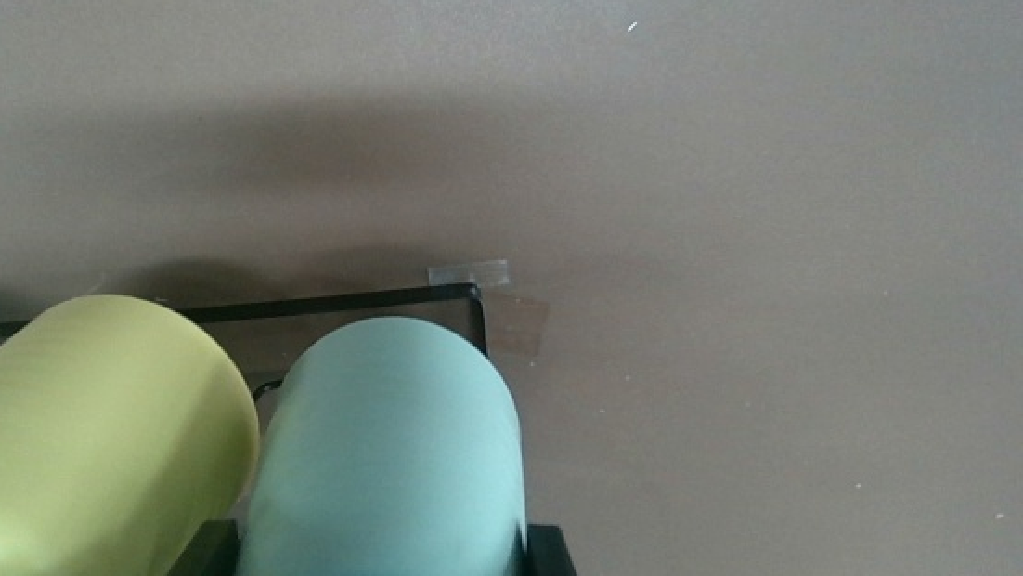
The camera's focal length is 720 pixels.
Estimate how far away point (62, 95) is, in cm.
25.2
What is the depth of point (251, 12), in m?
0.243
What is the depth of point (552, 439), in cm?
30.0
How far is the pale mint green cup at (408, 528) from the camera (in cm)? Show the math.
Physical span ≈ 5.8 cm
Endpoints: (244, 528), (526, 528)
Span in pixels = 526 − 244 = 282 px
Depth = focal length × physical span ÷ span in pixels = 720 × 5.8 ÷ 282 = 14.8 cm
